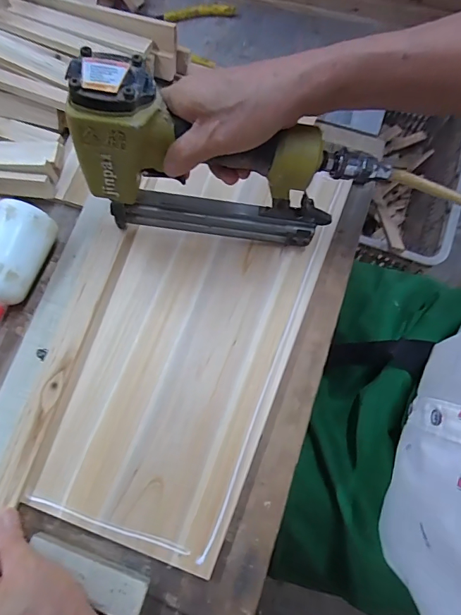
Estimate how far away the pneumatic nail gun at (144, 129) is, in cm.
35.3
